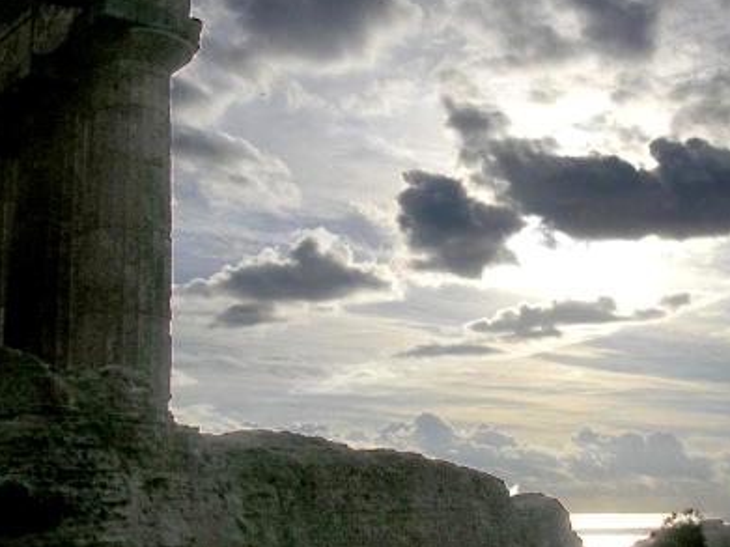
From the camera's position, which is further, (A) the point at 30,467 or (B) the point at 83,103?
(B) the point at 83,103

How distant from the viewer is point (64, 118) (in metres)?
16.8

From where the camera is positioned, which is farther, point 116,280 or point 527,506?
point 116,280

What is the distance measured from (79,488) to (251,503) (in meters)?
1.46

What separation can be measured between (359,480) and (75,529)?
2.63 m

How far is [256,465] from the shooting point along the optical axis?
8754 millimetres

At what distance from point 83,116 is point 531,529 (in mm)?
9002

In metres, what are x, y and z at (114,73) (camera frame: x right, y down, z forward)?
(-3.48, -2.79, 16.05)

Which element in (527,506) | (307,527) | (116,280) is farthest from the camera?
(116,280)

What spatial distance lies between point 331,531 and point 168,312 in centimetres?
760

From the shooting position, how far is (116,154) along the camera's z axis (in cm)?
1589

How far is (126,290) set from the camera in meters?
15.6

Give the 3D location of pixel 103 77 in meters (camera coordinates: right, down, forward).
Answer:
(-3.65, -2.74, 16.12)

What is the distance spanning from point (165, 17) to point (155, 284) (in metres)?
3.72

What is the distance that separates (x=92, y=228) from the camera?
1579cm

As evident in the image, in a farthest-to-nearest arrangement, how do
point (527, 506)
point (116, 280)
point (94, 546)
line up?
point (116, 280), point (527, 506), point (94, 546)

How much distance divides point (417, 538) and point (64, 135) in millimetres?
9638

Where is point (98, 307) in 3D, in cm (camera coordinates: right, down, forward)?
(-356, 44, 1551)

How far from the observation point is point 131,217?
15.8 metres

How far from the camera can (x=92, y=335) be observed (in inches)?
611

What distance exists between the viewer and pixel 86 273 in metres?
15.6

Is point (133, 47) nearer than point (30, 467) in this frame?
No

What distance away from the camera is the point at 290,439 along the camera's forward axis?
9.69 m
